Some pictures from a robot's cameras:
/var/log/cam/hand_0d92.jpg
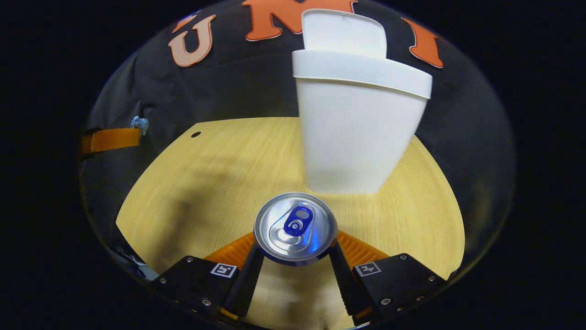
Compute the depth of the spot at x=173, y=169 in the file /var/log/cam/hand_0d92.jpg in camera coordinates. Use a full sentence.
Looking through the camera, the spot at x=173, y=169 in the file /var/log/cam/hand_0d92.jpg is about 29.7 cm away.
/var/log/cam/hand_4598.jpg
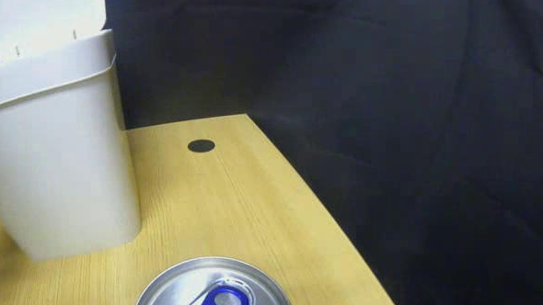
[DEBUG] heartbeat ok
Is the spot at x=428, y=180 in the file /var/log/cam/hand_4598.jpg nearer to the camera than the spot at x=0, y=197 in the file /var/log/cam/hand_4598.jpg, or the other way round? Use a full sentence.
Between the spot at x=0, y=197 in the file /var/log/cam/hand_4598.jpg and the spot at x=428, y=180 in the file /var/log/cam/hand_4598.jpg, the lens is nearest to the spot at x=0, y=197 in the file /var/log/cam/hand_4598.jpg.
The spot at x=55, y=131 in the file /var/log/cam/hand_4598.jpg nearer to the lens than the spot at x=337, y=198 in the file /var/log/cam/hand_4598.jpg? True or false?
true
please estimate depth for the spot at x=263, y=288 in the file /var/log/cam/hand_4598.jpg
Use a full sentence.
The range from the camera to the spot at x=263, y=288 in the file /var/log/cam/hand_4598.jpg is 9.2 cm.
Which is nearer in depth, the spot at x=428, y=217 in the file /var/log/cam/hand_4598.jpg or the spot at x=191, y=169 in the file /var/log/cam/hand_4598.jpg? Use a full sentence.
Between the spot at x=428, y=217 in the file /var/log/cam/hand_4598.jpg and the spot at x=191, y=169 in the file /var/log/cam/hand_4598.jpg, the one more in the foreground is the spot at x=191, y=169 in the file /var/log/cam/hand_4598.jpg.
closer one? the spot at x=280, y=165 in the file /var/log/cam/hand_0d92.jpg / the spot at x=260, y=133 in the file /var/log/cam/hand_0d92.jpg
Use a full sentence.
From the camera's viewpoint, the closer of the spot at x=280, y=165 in the file /var/log/cam/hand_0d92.jpg and the spot at x=260, y=133 in the file /var/log/cam/hand_0d92.jpg is the spot at x=280, y=165 in the file /var/log/cam/hand_0d92.jpg.
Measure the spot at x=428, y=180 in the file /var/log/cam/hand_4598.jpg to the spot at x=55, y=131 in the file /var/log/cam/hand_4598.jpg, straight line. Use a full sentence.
The vector from the spot at x=428, y=180 in the file /var/log/cam/hand_4598.jpg to the spot at x=55, y=131 in the file /var/log/cam/hand_4598.jpg has a length of 53.9 cm.
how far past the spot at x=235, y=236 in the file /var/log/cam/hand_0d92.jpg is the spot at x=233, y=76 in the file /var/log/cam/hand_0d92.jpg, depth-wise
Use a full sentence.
Taking the spot at x=235, y=236 in the file /var/log/cam/hand_0d92.jpg as the reference, the spot at x=233, y=76 in the file /var/log/cam/hand_0d92.jpg is farther away by 22.9 cm.
